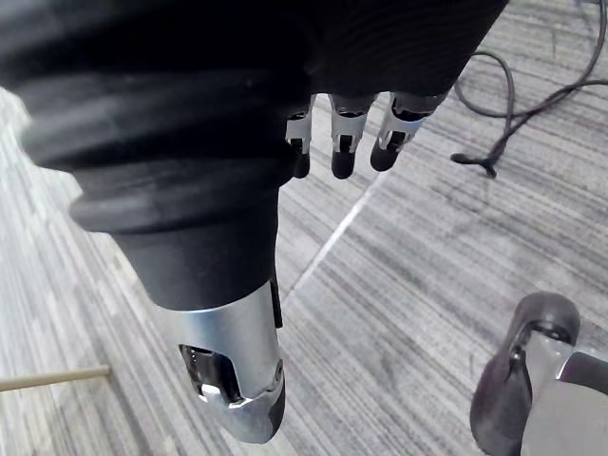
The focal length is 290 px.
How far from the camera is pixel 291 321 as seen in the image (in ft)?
1.62

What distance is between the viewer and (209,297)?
0.06m

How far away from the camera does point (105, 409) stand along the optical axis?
2.272 feet

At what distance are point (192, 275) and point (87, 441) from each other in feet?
3.11

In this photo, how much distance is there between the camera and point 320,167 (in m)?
0.54

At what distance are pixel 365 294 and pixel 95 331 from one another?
0.77 meters

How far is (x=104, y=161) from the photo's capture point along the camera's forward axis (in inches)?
1.95

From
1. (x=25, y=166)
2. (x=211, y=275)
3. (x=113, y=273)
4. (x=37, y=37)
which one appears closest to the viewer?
(x=37, y=37)

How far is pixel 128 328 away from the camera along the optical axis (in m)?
0.72

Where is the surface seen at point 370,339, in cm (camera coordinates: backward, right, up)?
(-42.3, 10.8, -14.8)

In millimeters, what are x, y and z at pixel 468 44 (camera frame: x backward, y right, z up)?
(-73, 44, 49)

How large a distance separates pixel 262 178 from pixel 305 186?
49.7 centimetres

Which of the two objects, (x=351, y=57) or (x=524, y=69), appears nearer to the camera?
(x=351, y=57)

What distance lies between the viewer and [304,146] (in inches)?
5.99

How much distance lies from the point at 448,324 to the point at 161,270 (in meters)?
0.41

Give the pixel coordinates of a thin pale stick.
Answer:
(47, 379)

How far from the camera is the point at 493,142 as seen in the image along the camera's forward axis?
40.7 centimetres

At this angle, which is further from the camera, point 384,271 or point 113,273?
point 113,273
